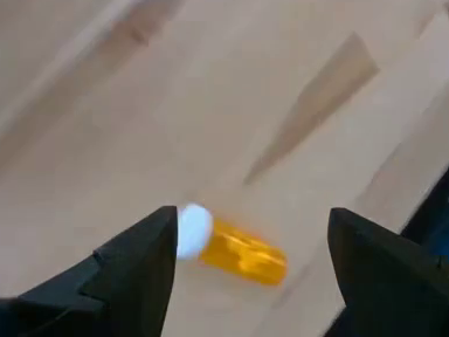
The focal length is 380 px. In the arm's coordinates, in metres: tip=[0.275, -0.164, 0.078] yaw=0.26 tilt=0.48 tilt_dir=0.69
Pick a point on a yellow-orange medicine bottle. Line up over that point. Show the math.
Yellow-orange medicine bottle: pixel (212, 240)
Going straight down, the gripper lands at: (167, 172)
Error right in the picture: about 0.017 m
Error up in the picture: about -0.033 m
Picture right, in the arm's axes = (cos(yaw), sin(yaw)) = (cos(0.26), sin(0.26)) = (0.966, 0.257)
Picture up, in the arm's axes = (-sin(yaw), cos(yaw)) = (-0.257, 0.966)
Move = error right * picture right + error up * picture up = 0.017 * (0.966, 0.257) + (-0.033) * (-0.257, 0.966) = (0.025, -0.028) m
Goal = tip + move = (0.275, -0.164) + (0.025, -0.028) = (0.300, -0.192) m
Distance to move = sqrt(0.025^2 + (-0.028)^2) = 0.038 m
Lined up before the move (within 0.02 m)? 0.038 >= 0.02, so no
